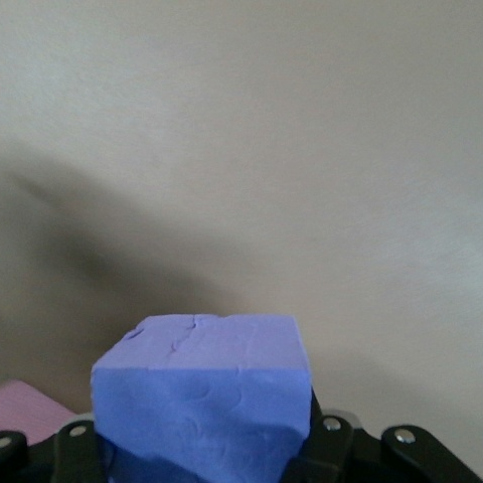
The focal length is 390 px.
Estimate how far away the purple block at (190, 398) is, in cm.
10.8
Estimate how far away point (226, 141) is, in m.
0.267
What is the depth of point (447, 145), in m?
0.247
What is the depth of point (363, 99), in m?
0.254
